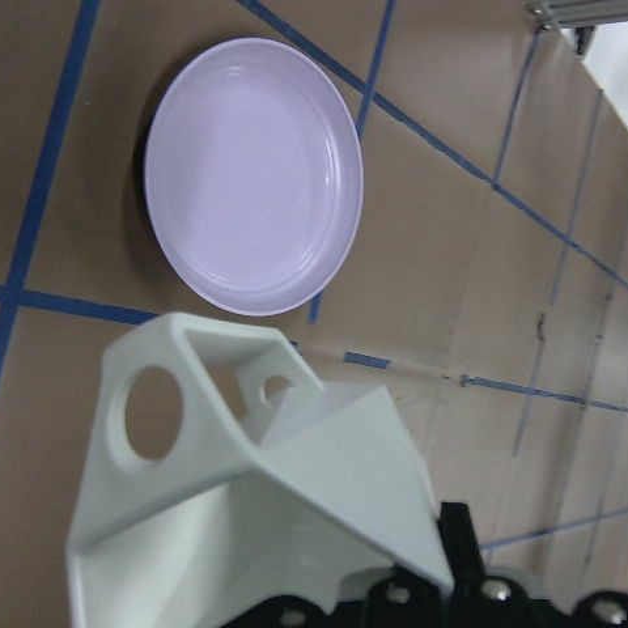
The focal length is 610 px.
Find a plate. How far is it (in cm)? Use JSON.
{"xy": [253, 162], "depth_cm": 45.4}
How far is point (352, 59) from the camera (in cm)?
51.5
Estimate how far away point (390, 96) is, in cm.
55.9
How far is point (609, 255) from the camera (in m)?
1.034
